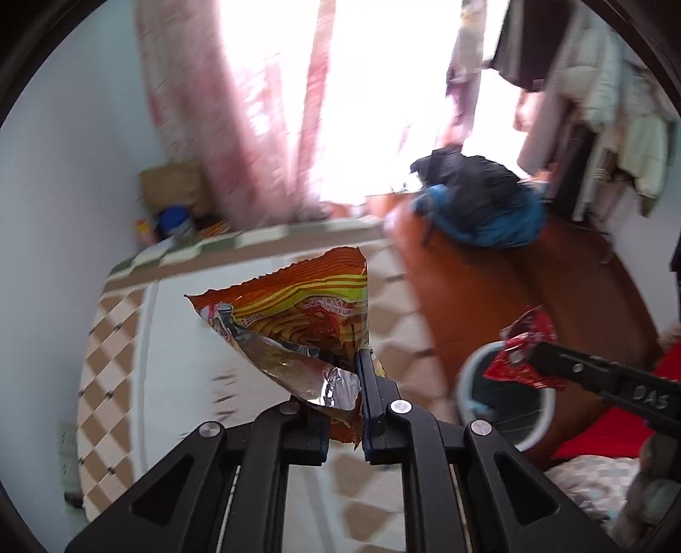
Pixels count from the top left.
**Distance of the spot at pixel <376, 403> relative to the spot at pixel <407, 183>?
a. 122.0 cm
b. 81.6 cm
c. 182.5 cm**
a

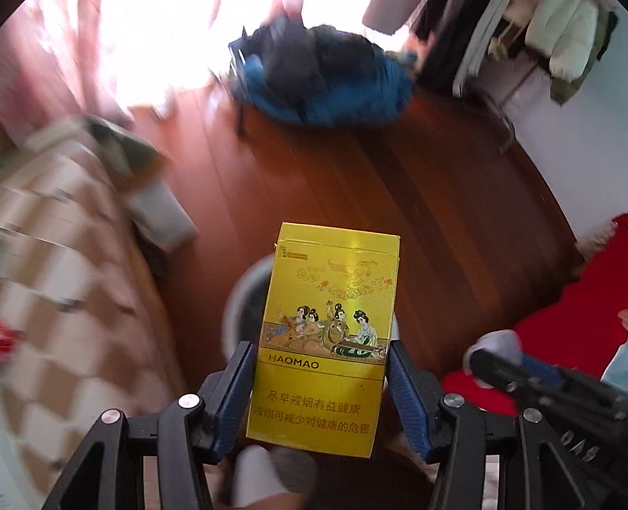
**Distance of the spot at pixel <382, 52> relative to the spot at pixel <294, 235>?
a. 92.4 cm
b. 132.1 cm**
a

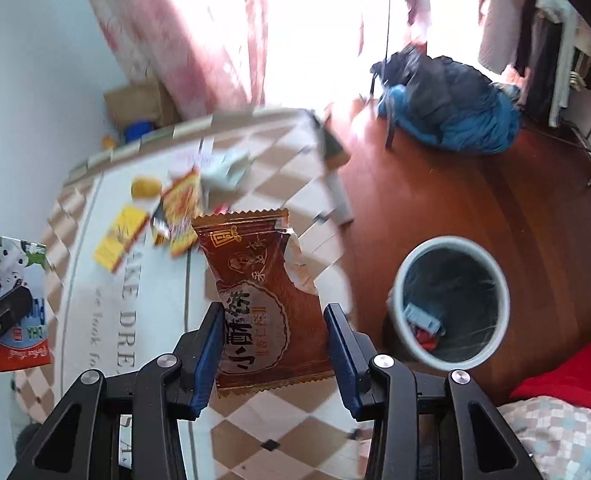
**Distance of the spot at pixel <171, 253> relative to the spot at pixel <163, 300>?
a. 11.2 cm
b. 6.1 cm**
b

